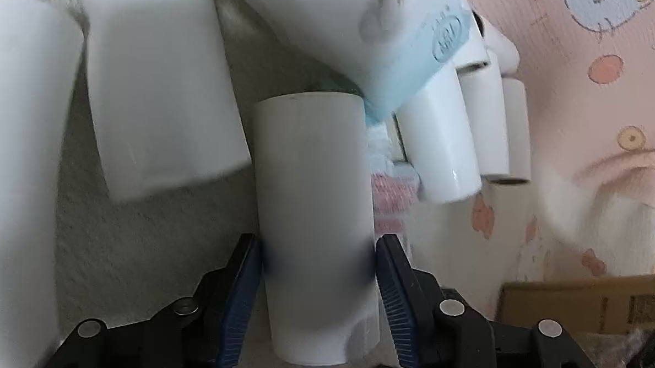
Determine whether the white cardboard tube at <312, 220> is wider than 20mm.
yes
